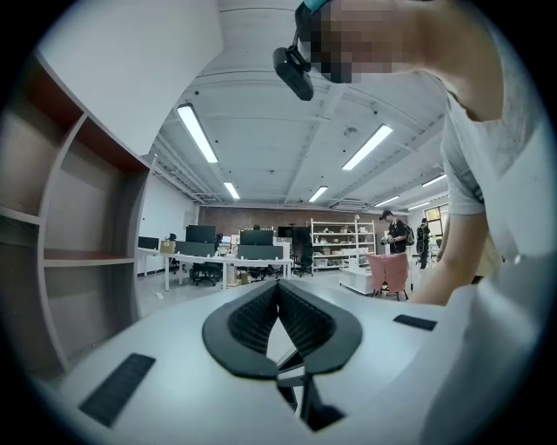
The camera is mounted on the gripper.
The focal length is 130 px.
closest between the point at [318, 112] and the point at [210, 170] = point at [318, 112]
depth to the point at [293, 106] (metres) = 1.5
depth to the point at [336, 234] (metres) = 4.7
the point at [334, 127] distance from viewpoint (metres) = 1.8
